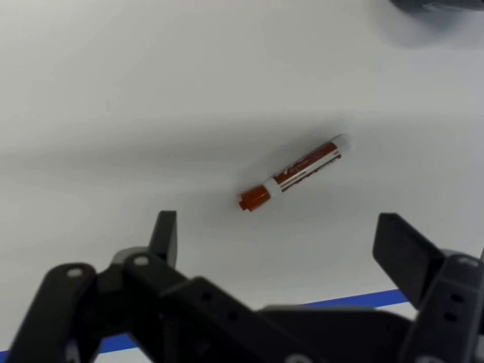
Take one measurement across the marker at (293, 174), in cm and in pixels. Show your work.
Real span ≈ 12.3 cm
Opposite edges: (241, 206), (350, 140)
Span in pixels = sqrt((350 - 241)^2 + (206 - 140)^2) = 127 px
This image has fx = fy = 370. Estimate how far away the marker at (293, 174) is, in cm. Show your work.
Depth = focal length * real span / span in pixels = 370 * 12.3 / 127 = 35.8 cm
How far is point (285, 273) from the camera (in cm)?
40.2
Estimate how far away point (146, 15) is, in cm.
27.4
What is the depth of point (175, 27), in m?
0.282
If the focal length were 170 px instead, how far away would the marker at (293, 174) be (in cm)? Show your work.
Depth = focal length * real span / span in pixels = 170 * 12.3 / 127 = 16.5 cm
